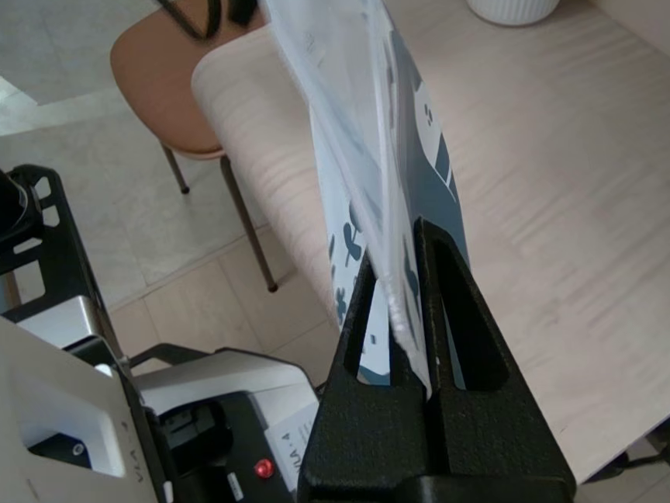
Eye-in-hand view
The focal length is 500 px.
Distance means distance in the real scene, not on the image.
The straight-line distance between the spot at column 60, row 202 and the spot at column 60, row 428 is 30.9 cm.
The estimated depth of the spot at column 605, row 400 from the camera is 28.4 cm.
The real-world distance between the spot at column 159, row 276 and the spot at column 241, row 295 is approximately 23.7 cm.
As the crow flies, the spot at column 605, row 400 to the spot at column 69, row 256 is 56.6 cm.
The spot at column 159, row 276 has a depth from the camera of 131.2 cm.
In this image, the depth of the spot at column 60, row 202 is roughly 64.0 cm.
